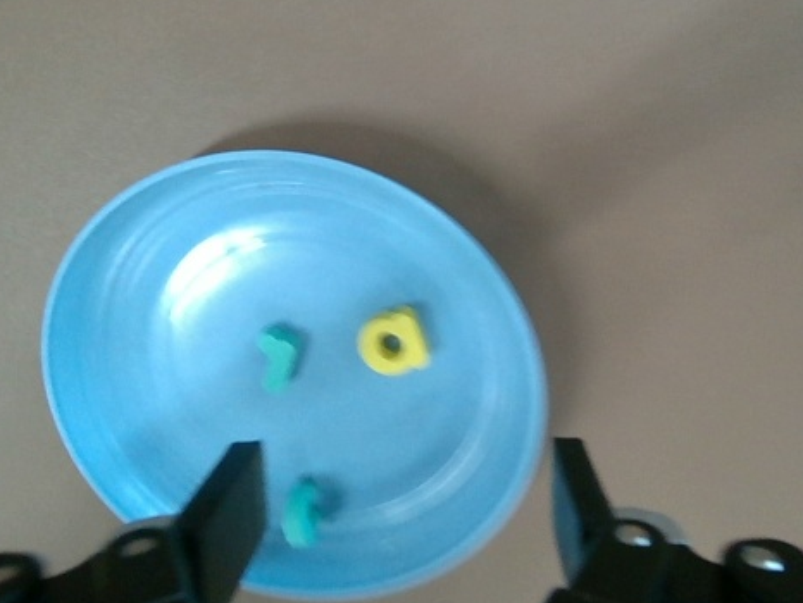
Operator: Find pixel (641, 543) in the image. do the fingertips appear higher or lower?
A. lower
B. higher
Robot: B. higher
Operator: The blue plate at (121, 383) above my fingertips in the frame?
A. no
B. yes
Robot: B. yes
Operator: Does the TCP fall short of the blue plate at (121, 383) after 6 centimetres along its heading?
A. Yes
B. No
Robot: A. Yes
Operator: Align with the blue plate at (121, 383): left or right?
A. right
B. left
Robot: B. left
